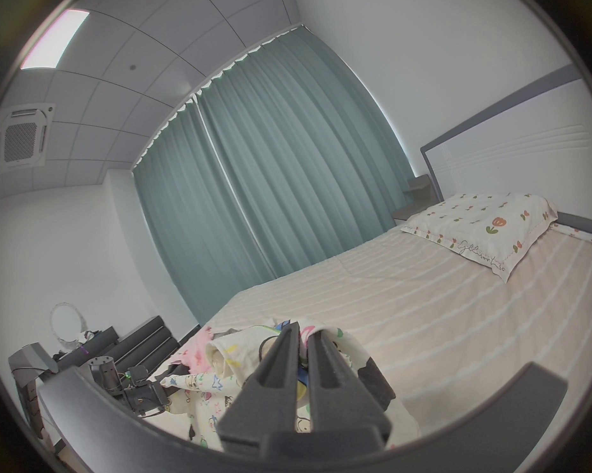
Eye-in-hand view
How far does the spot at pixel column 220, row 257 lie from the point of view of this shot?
1.81 m.
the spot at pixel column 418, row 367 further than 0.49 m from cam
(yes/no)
No.
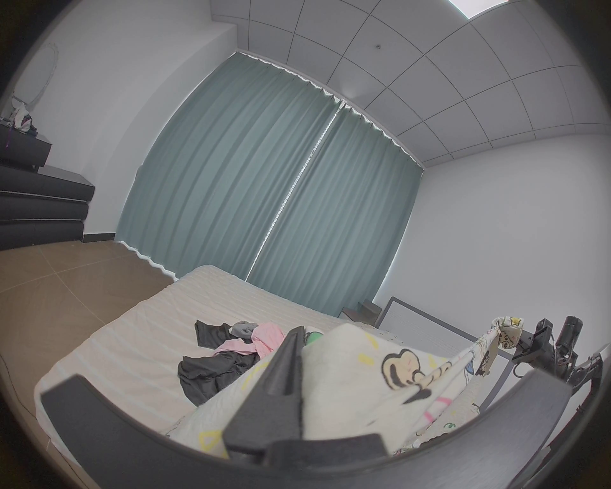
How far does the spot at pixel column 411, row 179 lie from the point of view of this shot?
2.11 m.
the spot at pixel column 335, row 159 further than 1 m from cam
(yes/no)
Yes.
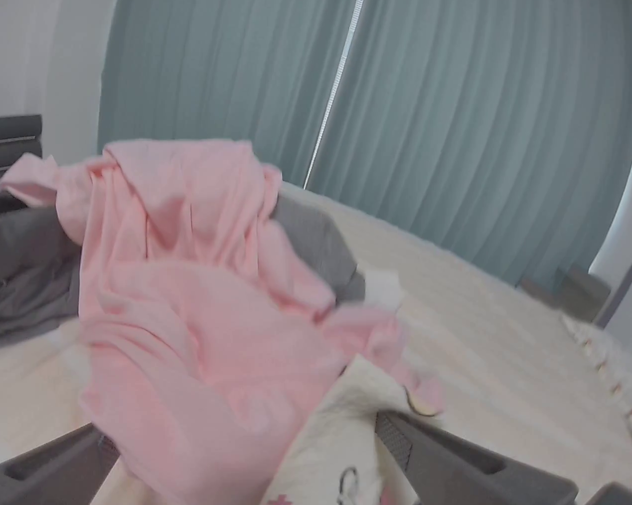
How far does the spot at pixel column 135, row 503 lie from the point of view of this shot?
0.06 m.
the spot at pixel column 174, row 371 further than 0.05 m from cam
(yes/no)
Yes.
